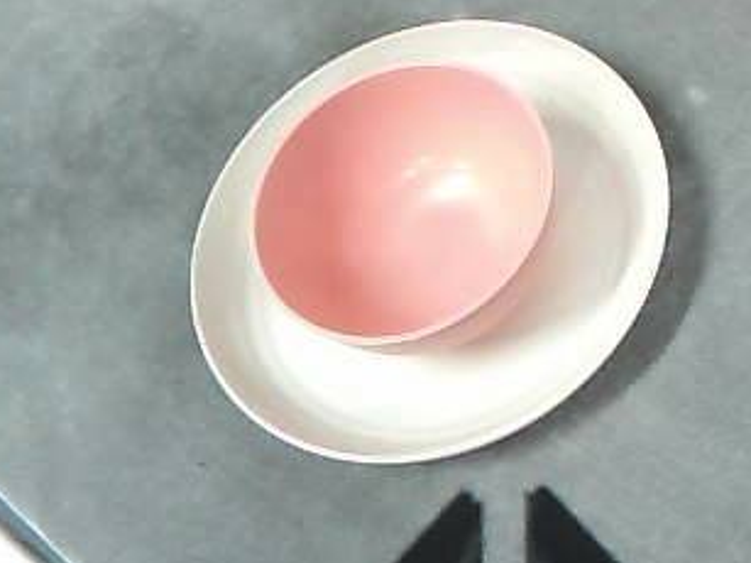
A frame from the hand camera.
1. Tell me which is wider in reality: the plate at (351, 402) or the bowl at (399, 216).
The plate.
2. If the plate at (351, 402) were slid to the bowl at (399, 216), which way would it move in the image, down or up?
Up.
